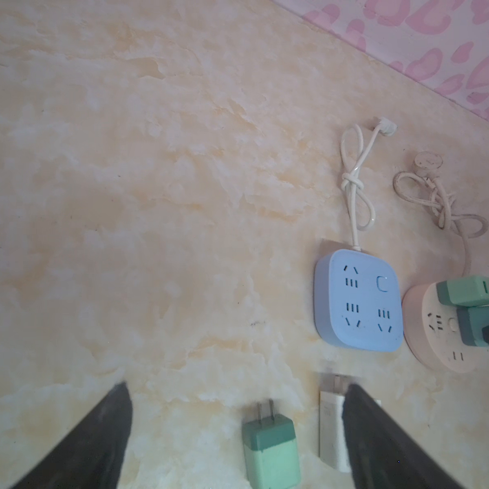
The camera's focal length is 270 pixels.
### Counting the teal plug at (474, 318) and the green plug at (267, 433), how many lie further left in the image than the green plug at (267, 433): none or one?
none

### If this photo were rotated 90 degrees counterclockwise, would the green plug at (267, 433) end up below or above the teal plug at (474, 318)?
below

